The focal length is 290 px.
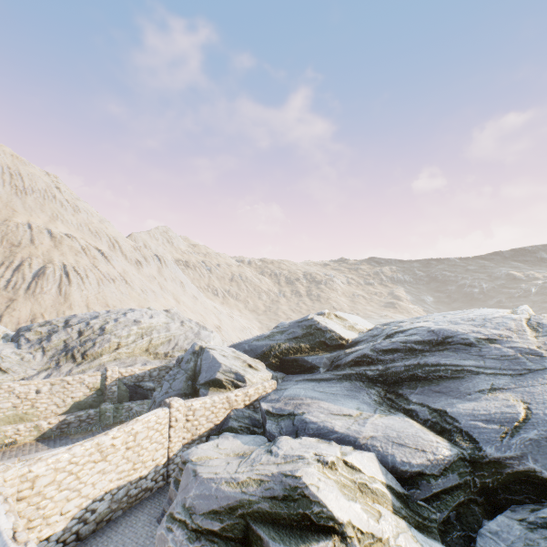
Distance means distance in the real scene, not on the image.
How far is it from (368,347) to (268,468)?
10.5 m

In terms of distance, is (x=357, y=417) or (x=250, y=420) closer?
(x=357, y=417)

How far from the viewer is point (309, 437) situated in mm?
10572

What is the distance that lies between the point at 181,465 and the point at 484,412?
10245mm

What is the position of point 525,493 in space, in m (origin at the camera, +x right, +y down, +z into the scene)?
(7.07, 6.19, 7.92)

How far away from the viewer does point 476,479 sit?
27.1ft

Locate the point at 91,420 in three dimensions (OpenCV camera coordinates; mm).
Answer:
(-10841, 8797, 17514)

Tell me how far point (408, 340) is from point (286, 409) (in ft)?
24.2

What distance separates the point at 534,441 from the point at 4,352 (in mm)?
30350

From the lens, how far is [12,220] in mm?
60349

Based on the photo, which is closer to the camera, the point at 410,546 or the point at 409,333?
the point at 410,546

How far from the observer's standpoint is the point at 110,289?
57162 mm

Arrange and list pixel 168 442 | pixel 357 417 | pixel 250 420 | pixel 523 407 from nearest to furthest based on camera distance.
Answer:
pixel 523 407
pixel 357 417
pixel 168 442
pixel 250 420

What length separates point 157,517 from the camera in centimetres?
1009

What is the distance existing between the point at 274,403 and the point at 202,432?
3553mm

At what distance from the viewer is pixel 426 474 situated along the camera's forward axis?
26.2 feet

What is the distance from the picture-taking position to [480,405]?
390 inches

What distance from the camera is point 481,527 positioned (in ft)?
26.5

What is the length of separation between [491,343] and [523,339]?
1.35 metres

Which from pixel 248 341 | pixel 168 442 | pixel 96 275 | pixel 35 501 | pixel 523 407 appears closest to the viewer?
pixel 35 501

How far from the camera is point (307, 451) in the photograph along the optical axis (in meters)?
8.23

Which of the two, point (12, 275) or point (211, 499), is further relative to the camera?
point (12, 275)

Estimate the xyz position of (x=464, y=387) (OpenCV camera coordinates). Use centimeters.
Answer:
(752, 449, 1121)
